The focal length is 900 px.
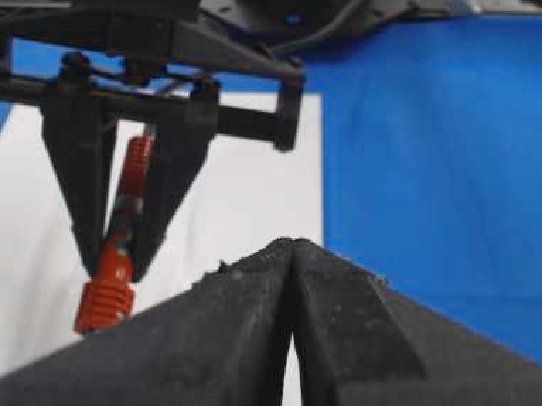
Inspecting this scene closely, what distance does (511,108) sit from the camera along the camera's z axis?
2.152 feet

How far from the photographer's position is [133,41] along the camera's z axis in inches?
14.95

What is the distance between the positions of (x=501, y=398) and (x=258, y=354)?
3.0 cm

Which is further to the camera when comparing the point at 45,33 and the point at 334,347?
the point at 45,33

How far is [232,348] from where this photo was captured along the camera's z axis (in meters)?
0.073

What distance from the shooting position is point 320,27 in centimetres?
72.9

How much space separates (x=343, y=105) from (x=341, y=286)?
567mm

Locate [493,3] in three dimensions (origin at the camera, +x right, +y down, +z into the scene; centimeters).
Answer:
(19.2, -17.2, 78.0)

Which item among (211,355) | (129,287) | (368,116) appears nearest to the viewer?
(211,355)

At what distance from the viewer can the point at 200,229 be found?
1.748 ft

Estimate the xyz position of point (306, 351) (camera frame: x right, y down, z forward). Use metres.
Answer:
(0.004, 0.015, 0.091)

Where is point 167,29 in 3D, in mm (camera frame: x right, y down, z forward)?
(-43, -72, 378)

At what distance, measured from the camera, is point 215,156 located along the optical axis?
0.594 meters

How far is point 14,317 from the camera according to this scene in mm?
473

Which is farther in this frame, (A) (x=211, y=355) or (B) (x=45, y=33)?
(B) (x=45, y=33)

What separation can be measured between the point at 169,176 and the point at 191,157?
1.3 centimetres

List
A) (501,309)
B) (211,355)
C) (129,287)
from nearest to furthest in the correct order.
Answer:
(211,355) < (129,287) < (501,309)

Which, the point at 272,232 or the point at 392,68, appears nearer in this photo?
the point at 272,232

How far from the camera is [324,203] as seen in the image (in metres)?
0.559

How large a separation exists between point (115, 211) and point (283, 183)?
0.179 m

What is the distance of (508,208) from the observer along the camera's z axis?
56.0cm

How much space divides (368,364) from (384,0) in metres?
0.724
